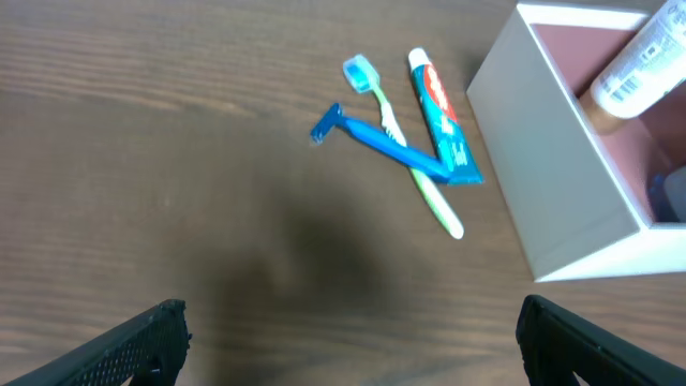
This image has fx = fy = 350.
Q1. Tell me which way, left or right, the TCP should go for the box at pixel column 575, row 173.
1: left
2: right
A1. 2

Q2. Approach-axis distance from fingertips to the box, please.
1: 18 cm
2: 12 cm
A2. 2

